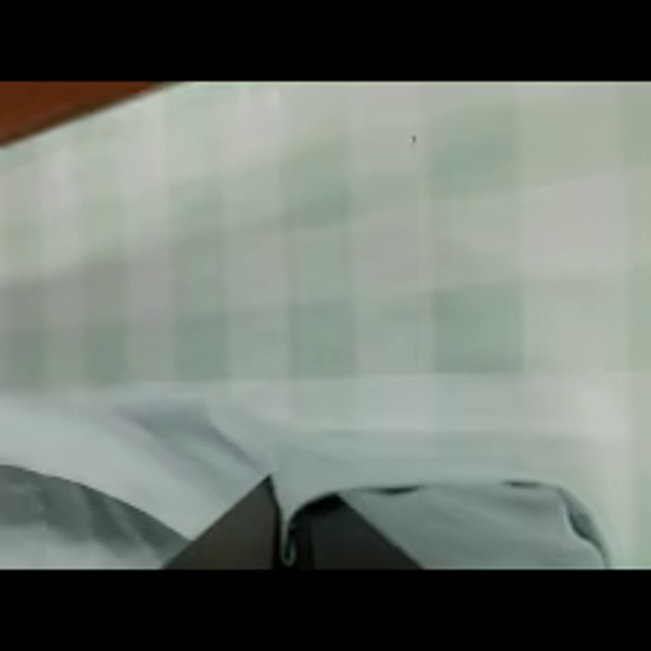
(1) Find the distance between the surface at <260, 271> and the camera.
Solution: 35.0 centimeters
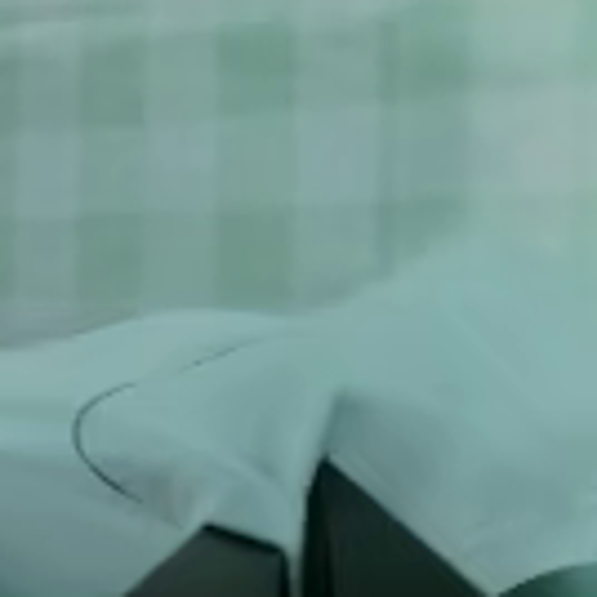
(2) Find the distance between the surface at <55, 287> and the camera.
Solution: 50.2 centimeters
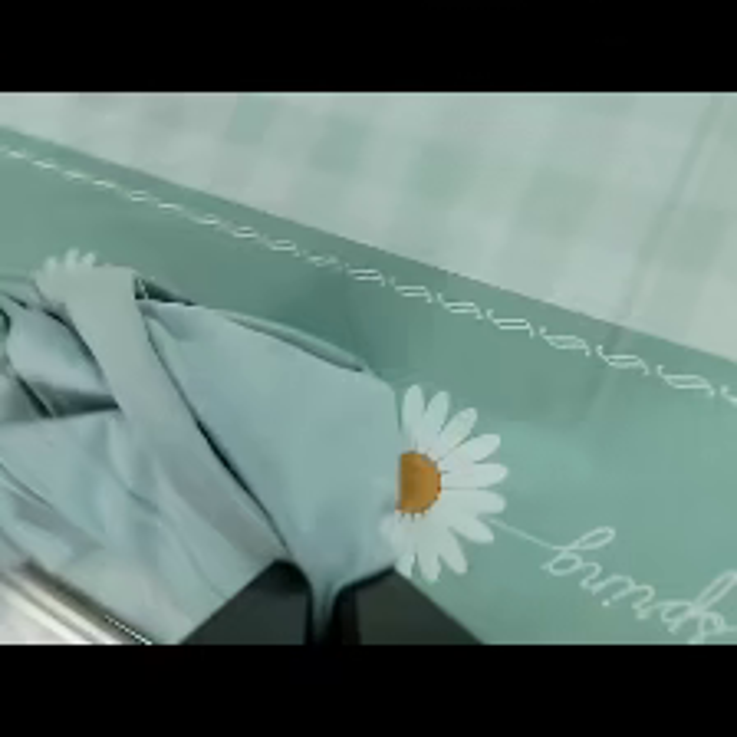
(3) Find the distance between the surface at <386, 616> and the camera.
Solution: 14.3 centimeters
